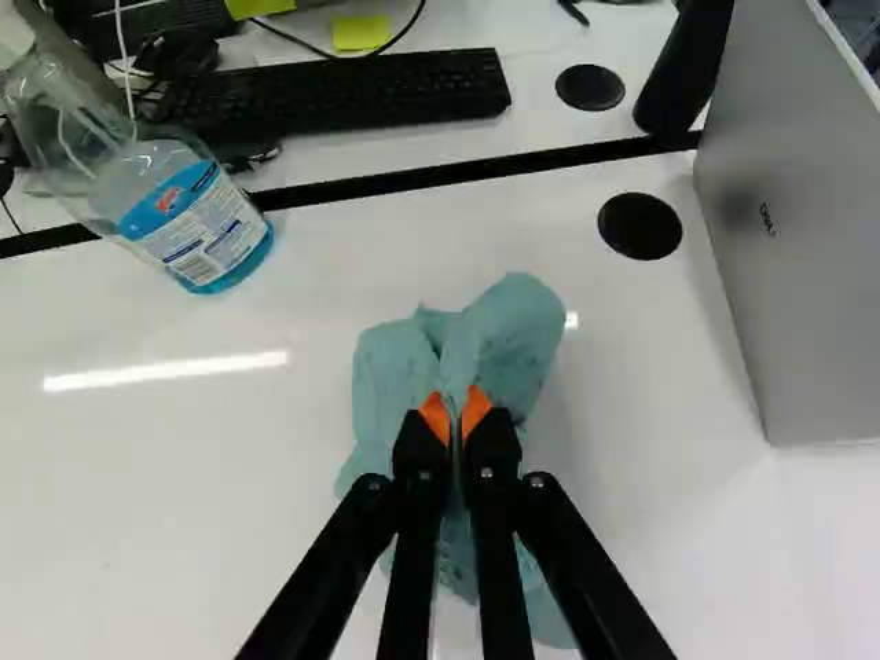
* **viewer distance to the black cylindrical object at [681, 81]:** 34 cm
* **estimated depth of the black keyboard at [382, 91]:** 40 cm
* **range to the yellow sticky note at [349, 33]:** 47 cm
